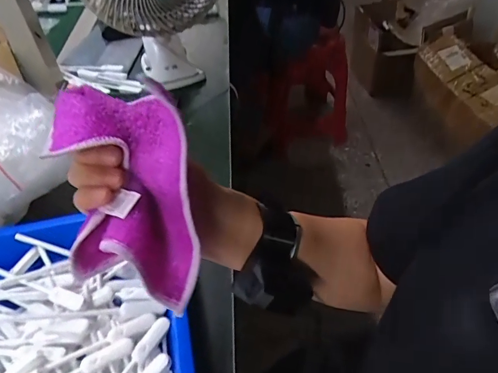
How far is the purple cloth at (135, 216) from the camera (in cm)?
28.3
